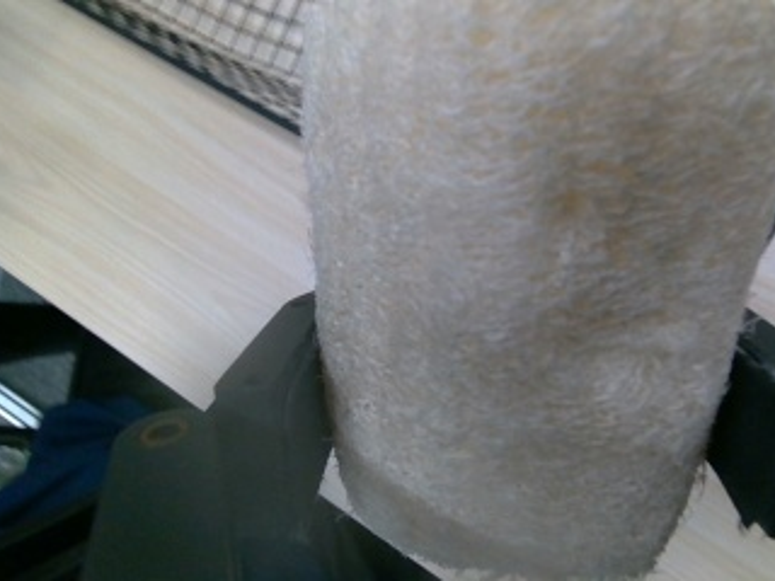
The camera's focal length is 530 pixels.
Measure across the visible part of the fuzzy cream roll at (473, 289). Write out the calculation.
True size ≈ 5.3 cm
Edges: (318, 289), (744, 289)
Size in the image = 744 - 318 = 426 px
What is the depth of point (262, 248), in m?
0.29
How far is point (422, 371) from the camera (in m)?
0.06
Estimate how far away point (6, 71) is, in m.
0.32
